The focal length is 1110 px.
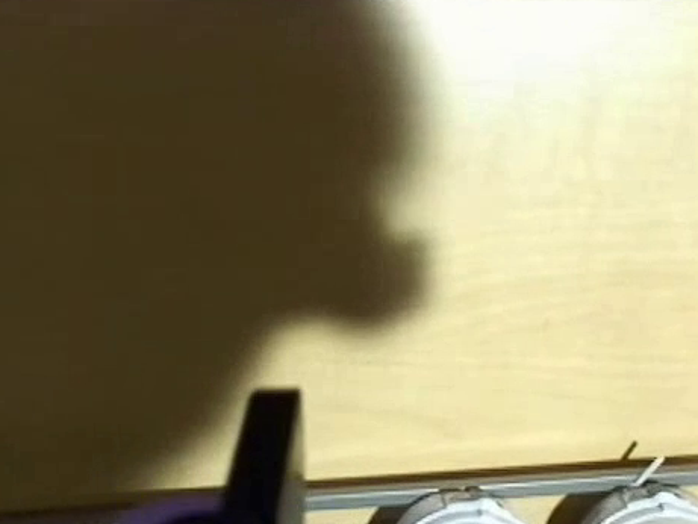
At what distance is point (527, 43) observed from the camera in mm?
487

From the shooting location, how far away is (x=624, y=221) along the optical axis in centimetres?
51.0

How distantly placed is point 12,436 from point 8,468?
0.017 m

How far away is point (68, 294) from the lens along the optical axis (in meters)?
0.509

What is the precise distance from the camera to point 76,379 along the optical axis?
20.51 inches

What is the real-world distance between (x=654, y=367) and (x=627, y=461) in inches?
2.00

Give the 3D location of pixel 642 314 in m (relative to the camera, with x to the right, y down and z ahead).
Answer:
(0.140, 0.025, 0.524)

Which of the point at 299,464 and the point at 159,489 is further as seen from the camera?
the point at 159,489

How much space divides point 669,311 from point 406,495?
0.155 meters

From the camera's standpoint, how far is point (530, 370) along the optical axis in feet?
1.736

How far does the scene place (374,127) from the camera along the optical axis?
494 millimetres

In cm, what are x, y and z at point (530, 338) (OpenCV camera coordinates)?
(8.7, 3.7, 52.5)

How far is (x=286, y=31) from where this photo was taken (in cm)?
48.1

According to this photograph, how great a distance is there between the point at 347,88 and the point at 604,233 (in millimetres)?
137

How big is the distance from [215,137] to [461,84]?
0.110 meters

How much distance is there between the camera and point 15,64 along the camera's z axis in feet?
1.575

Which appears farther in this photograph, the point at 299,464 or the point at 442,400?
the point at 442,400

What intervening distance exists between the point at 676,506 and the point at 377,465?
0.468 ft

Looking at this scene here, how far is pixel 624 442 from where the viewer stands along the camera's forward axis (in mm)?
542

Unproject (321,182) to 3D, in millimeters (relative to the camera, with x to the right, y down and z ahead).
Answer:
(-12, -35, 500)

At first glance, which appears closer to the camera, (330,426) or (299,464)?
(299,464)
